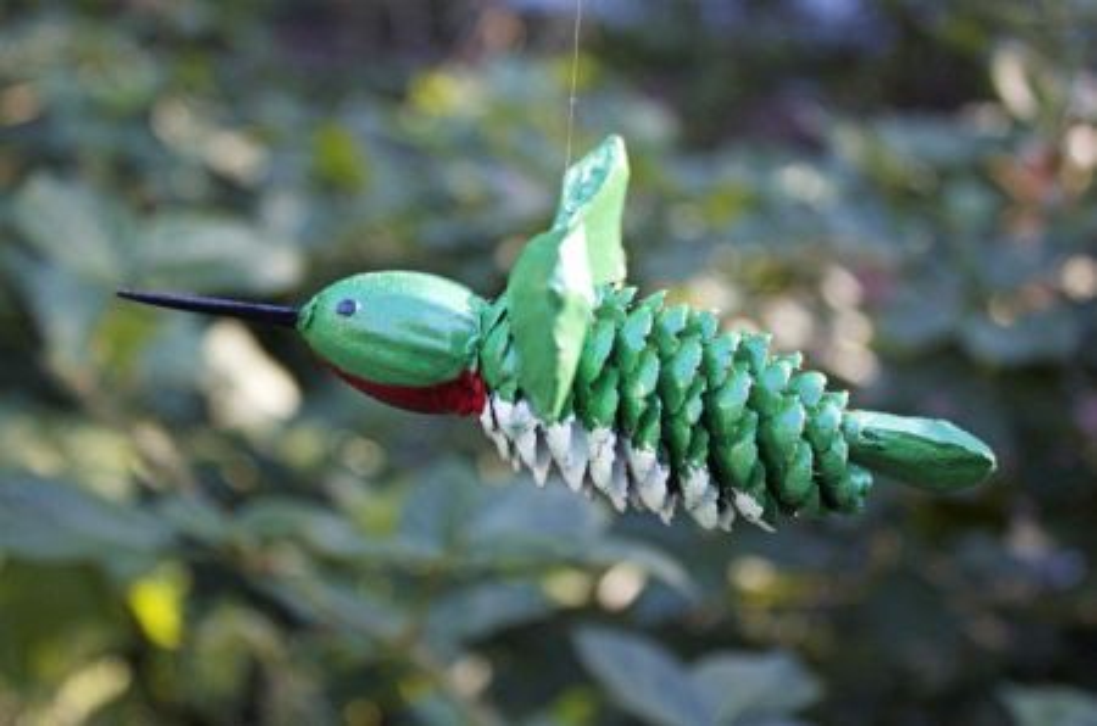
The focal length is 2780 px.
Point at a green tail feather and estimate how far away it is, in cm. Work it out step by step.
Location: (917, 451)
Opposite edges: (844, 432), (993, 471)
Apparent size = √((993 - 844)² + (471 - 432)²) = 154 px
Physical size ≈ 2.3 cm
Depth = focal length × physical size / apparent size = 2780 × 2.3 / 154 = 41.5 cm
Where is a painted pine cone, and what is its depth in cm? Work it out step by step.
Location: (681, 420)
Opposite edges: (481, 371), (871, 478)
Apparent size = √((871 - 481)² + (478 - 371)²) = 404 px
Physical size ≈ 5.9 cm
Depth = focal length × physical size / apparent size = 2780 × 5.9 / 404 = 40.6 cm
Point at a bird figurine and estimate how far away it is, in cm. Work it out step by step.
Location: (617, 378)
Opposite edges: (120, 291), (976, 481)
Apparent size = √((976 - 120)² + (481 - 291)²) = 877 px
Physical size ≈ 12.9 cm
Depth = focal length × physical size / apparent size = 2780 × 12.9 / 877 = 40.9 cm
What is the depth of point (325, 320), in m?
0.420
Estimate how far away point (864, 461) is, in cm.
41.0
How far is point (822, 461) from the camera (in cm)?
40.4
